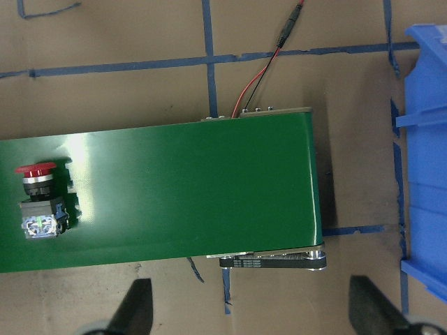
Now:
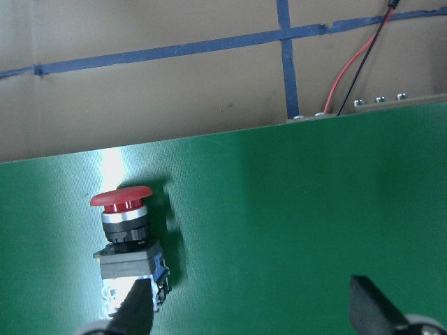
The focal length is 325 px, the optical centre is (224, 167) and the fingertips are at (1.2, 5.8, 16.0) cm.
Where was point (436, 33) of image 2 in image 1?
[307, 65]
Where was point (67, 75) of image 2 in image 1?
[53, 78]
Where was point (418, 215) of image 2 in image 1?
[273, 183]
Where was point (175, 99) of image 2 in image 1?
[132, 100]
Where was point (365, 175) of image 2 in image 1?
[243, 157]
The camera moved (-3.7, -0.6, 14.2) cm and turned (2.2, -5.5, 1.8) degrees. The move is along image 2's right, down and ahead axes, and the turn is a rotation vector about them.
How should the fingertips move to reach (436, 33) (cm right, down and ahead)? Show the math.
Same point in image 1: (307, 65)
Lens distortion: small
Without the rotation = (307, 65) rotated by (-2.2, 5.5, -1.8) degrees = (337, 73)
Shift in x = 337 − 436 = -99 px
Pixels from centre = 337 − 224 = 113 px
Depth = (focal length × move right − pixels from centre × move ahead) / shift = (325 × (-3.7) − 113 × 14.2) / (-99) = (-1202.5 − 1604.6) / (-99) = -2807.1 / (-99) = 28.4 cm
Right of the camera = (x − centre x) × depth / focal length = (436 − 224) × 28.4 / 325 = 18.5 cm
Down from the camera = (y − centre y) × depth / focal length = (33 − 167) × 28.4 / 325 = -11.7 cm
From the fingertips = (right, down, depth) − fingertips = (18.5, -11.7, 28.4) − (1.2, 5.8, 16.0) = (17.3, -17.5, 12.4) cm
Is that point where the fingertips would close? no
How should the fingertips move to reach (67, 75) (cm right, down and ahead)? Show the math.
Same point in image 1: (53, 78)
Lens distortion: small
Without the rotation = (53, 78) rotated by (-2.2, 5.5, -1.8) degrees = (90, 100)
Shift in y = 100 − 75 = 25 px
Pixels from centre = 100 − 167 = -67 px
Depth = (focal length × move down − pixels from centre × move ahead) / shift = (325 × (-0.6) − (-67) × 14.2) / 25 = (-195 − (-951.4)) / 25 = 756.4 / 25 = 30.3 cm
Right of the camera = (x − centre x) × depth / focal length = (67 − 224) × 30.3 / 325 = -14.6 cm
Down from the camera = (y − centre y) × depth / focal length = (75 − 167) × 30.3 / 325 = -8.6 cm
From the fingertips = (right, down, depth) − fingertips = (-14.6, -8.6, 30.3) − (1.2, 5.8, 16.0) = (-15.8, -14.4, 14.3) cm
Is that point where the fingertips would close? no
